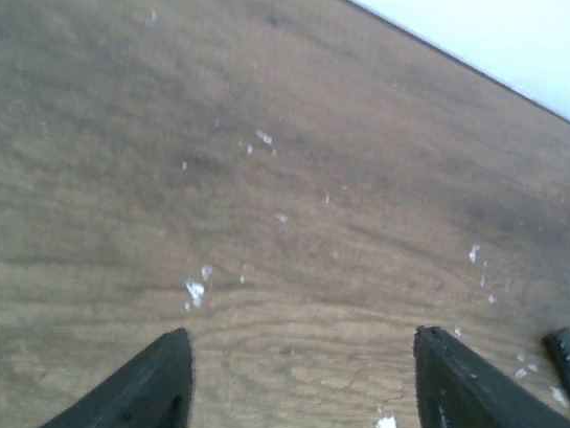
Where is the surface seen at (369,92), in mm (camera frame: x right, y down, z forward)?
(90, -128, 426)

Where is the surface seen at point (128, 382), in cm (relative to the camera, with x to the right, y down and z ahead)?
(-2.8, 3.0, 7.3)

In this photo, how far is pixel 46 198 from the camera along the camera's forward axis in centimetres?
24.3

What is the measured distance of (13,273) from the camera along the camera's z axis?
0.22 metres

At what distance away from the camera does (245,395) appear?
248mm

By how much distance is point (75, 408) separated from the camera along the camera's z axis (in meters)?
0.07

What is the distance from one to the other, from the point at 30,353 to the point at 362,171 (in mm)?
279

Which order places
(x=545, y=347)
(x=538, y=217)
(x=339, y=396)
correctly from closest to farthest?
1. (x=339, y=396)
2. (x=545, y=347)
3. (x=538, y=217)

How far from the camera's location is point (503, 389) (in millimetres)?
66

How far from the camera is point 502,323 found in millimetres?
375

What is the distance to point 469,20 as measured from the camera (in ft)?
1.73

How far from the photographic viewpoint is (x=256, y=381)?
255 millimetres

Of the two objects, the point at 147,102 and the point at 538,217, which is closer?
the point at 147,102

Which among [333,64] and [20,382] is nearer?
[20,382]

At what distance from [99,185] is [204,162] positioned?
2.89 inches

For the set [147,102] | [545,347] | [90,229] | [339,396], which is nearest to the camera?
[90,229]

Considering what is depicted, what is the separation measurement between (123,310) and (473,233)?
33.3 cm

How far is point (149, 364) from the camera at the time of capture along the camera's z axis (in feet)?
0.26

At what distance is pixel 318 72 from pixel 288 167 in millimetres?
125

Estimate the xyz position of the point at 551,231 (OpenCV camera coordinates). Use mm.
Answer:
(322, 21, 479)

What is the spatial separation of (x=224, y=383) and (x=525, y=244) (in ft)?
1.21

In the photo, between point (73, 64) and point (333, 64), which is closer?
point (73, 64)

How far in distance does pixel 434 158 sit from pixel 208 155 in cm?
25.1
